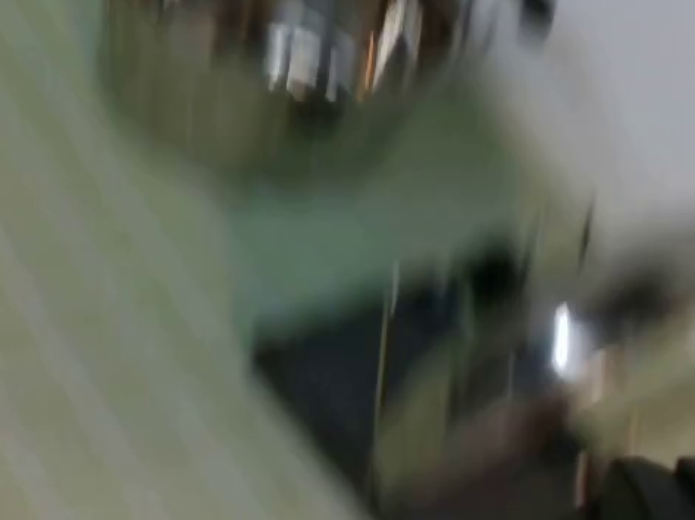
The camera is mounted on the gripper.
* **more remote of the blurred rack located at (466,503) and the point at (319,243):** the point at (319,243)
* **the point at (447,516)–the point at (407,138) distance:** 11.6 inches
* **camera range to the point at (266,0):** 23.3 inches
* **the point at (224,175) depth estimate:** 21.4 inches
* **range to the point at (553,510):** 19.5 inches
